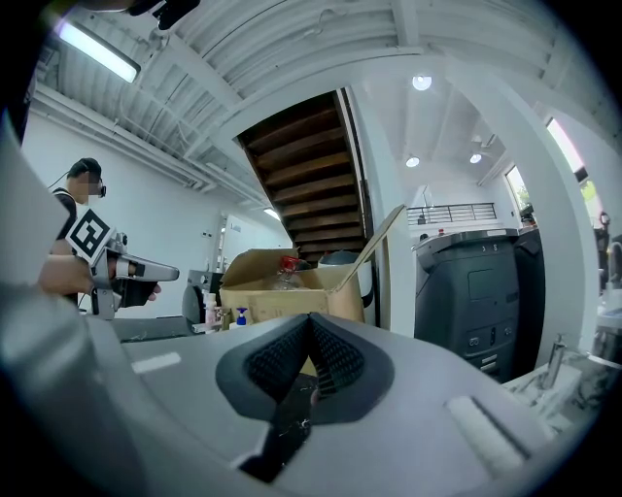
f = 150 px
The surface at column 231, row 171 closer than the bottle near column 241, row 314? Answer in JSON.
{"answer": false}
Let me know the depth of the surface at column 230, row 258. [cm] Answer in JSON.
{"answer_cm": 268.5}
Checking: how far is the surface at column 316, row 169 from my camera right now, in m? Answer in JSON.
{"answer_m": 1.620}
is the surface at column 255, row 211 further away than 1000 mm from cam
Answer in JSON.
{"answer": true}
